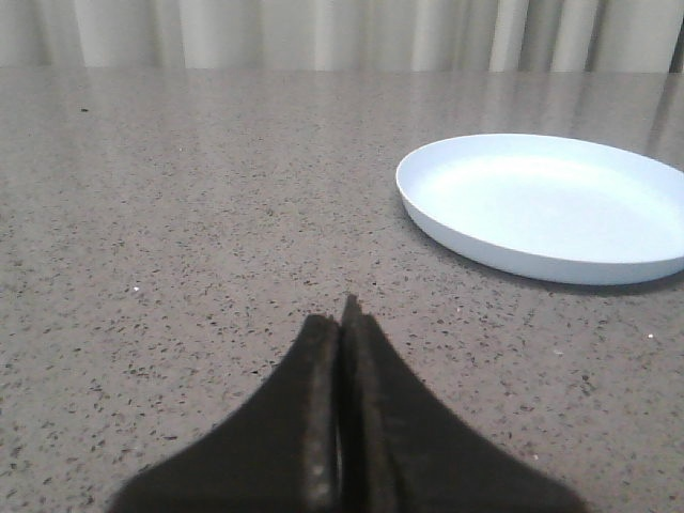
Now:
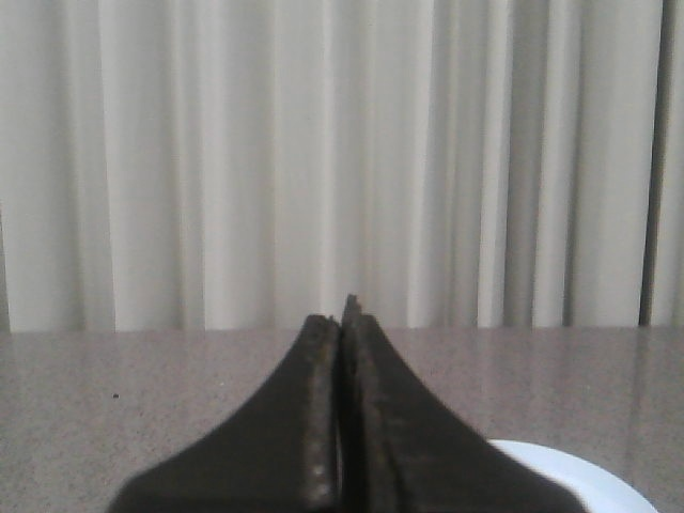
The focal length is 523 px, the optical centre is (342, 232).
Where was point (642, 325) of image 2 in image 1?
[673, 71]
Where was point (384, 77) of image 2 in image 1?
out of view
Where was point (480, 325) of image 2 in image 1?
[493, 67]
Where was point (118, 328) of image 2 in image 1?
[87, 63]
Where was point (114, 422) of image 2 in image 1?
[84, 128]
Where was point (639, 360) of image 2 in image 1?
[667, 96]
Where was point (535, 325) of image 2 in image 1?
[555, 68]
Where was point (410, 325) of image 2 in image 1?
[415, 68]
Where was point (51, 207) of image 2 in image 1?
out of view
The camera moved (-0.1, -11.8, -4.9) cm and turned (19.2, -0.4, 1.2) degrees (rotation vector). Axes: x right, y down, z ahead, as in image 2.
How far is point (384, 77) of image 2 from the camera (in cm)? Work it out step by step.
Same point in image 1: out of view, so can't triangulate
Estimated depth ~ 75.6 cm
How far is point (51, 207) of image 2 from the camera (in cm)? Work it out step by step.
Same point in image 1: out of view, so can't triangulate
Estimated depth ~ 78.5 cm
